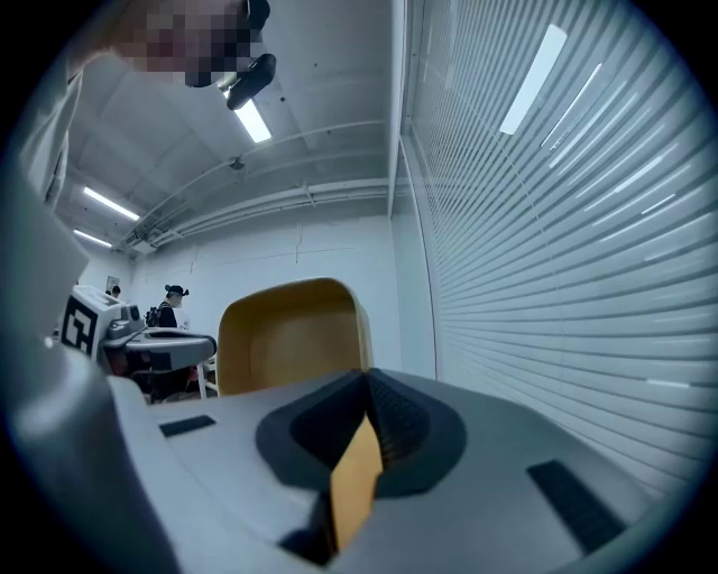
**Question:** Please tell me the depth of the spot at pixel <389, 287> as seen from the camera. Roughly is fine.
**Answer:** 2.1 m

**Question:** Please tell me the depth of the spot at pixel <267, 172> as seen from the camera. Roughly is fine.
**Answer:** 2.1 m

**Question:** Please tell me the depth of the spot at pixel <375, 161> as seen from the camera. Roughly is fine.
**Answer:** 2.2 m

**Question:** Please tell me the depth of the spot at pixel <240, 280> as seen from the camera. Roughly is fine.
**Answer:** 2.4 m

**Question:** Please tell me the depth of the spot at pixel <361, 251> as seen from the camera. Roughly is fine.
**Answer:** 2.3 m

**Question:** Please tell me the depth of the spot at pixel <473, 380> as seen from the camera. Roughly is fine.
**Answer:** 0.4 m

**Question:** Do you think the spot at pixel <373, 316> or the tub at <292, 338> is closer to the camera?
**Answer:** The tub at <292, 338>

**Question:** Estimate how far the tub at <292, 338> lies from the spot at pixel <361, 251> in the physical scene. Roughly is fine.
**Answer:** 2.2 m

